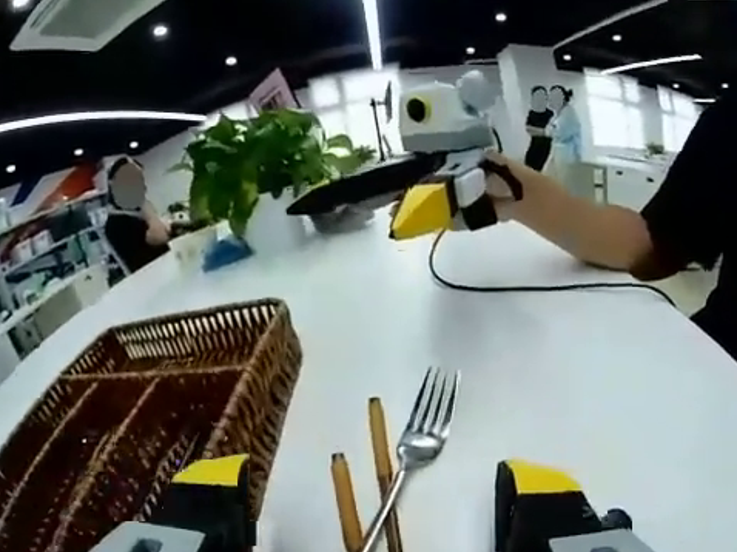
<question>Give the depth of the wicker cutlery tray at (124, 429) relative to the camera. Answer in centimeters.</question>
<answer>14.0 centimeters.</answer>
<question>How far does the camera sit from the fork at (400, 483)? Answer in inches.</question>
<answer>5.4 inches.</answer>
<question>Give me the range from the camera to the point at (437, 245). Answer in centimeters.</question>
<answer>49.9 centimeters.</answer>
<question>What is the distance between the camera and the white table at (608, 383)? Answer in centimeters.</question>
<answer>16.7 centimeters.</answer>
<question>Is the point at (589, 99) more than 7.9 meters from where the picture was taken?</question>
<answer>No.</answer>
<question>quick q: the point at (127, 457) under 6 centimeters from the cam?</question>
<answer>No.</answer>
